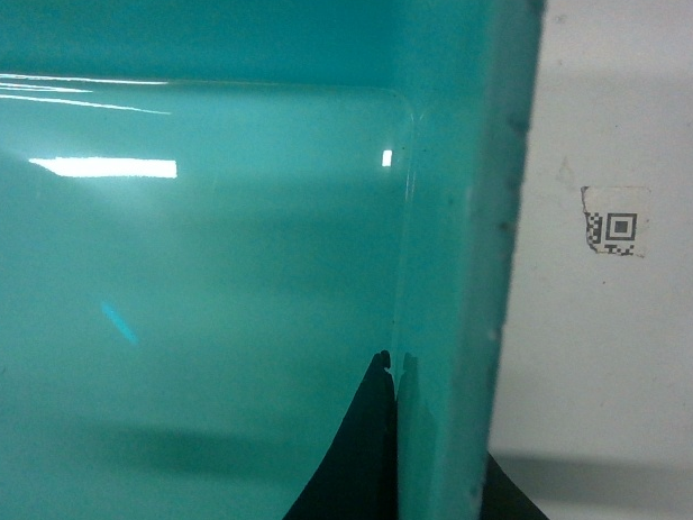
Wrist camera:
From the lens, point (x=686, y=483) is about 128 mm away.
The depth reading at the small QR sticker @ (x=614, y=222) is 126 mm.
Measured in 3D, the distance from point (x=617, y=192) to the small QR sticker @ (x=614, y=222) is 9 mm.
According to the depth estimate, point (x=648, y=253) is 125 mm from the camera.
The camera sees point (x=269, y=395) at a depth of 139 mm.
